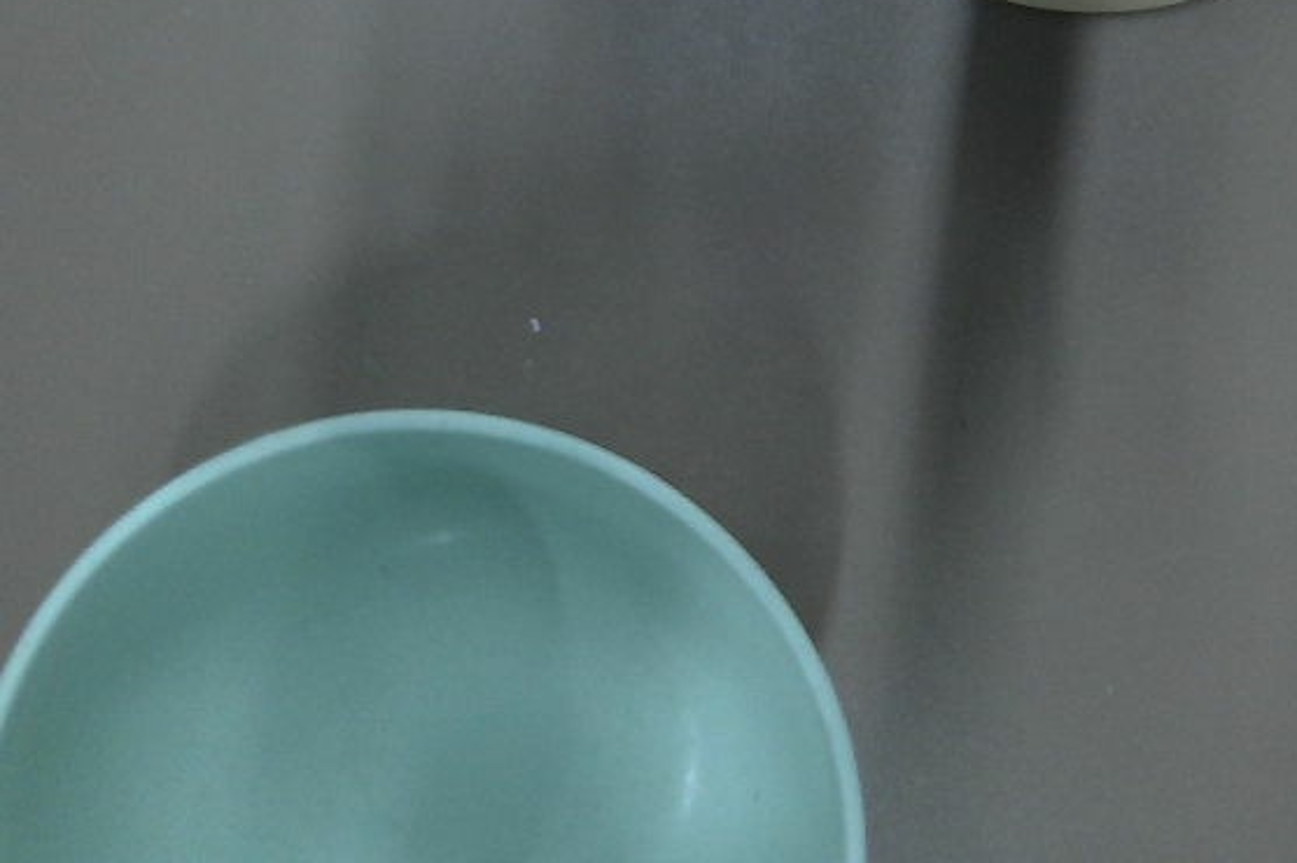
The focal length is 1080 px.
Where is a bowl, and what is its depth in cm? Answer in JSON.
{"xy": [386, 635], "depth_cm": 21.5}
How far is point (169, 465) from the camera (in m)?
0.219
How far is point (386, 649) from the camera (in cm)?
21.5
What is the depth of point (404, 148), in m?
0.222
